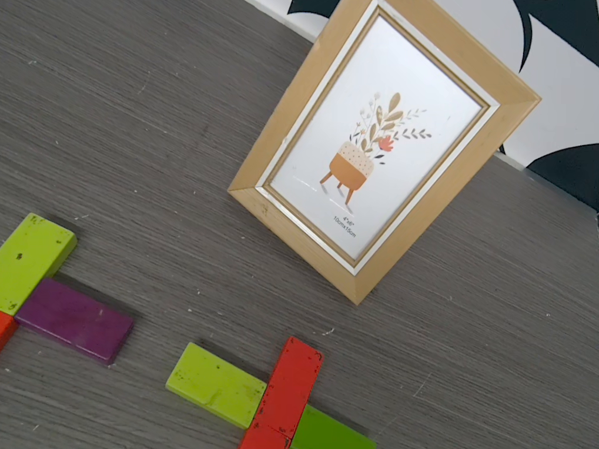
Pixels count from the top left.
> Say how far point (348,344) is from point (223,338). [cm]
10.0 cm
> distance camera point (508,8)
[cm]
42.3 cm
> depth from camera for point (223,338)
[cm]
28.8 cm
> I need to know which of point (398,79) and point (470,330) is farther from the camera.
point (470,330)
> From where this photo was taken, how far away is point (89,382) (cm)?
25.1 cm
